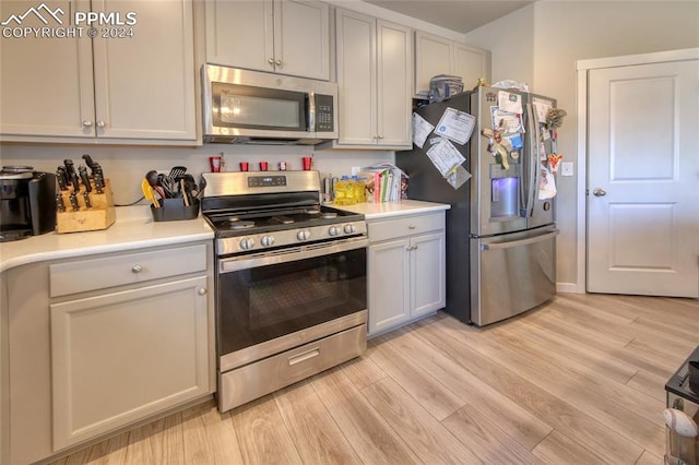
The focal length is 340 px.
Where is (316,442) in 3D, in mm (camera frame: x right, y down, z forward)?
(-143, 903, 1441)

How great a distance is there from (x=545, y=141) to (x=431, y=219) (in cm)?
117

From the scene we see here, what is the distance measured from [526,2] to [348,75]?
6.12 feet

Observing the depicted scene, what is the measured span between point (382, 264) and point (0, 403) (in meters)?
1.80

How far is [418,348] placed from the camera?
218 cm

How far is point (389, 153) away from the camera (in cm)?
296

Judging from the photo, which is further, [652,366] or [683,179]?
[683,179]

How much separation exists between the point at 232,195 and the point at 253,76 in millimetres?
703

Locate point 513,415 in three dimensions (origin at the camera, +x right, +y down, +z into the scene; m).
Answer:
(0.77, 0.85, 1.57)

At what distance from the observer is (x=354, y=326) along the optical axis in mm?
2004

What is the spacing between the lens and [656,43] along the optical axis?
107 inches

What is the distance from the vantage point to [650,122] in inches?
110

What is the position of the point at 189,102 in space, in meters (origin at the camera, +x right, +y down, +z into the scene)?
(-0.85, -0.70, 1.79)

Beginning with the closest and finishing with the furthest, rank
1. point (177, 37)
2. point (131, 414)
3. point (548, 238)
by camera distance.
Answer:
point (131, 414) < point (177, 37) < point (548, 238)

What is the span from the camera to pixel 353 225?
1.94 meters

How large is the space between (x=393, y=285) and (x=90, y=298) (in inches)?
64.2

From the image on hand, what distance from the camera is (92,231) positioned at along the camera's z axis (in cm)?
152

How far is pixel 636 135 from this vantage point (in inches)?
112

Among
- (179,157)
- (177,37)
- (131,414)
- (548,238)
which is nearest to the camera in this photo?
(131,414)

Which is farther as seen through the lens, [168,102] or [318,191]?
[318,191]

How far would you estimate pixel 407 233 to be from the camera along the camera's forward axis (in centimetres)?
230

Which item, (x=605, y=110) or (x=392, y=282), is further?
(x=605, y=110)

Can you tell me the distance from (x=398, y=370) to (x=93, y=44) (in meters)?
2.27
